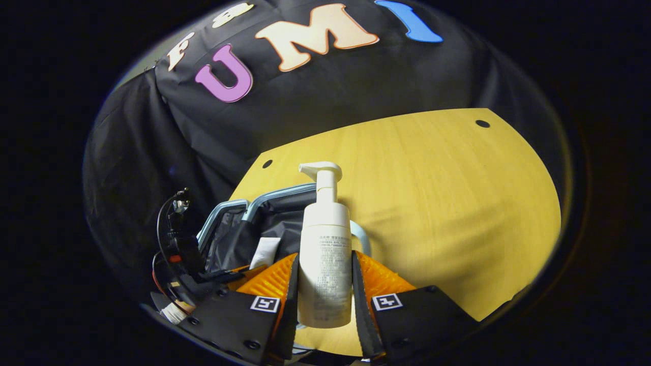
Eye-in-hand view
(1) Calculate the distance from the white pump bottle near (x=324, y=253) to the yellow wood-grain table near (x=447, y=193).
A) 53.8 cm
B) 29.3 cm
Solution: B
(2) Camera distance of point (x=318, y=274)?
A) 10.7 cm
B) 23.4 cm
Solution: A
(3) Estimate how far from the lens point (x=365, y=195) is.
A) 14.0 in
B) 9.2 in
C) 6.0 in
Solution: A
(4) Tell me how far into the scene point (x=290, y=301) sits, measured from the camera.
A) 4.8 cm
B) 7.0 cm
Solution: B
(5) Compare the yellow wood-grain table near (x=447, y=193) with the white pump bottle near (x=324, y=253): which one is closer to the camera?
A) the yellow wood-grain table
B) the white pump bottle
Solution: B
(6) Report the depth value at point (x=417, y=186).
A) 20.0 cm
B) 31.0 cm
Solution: B
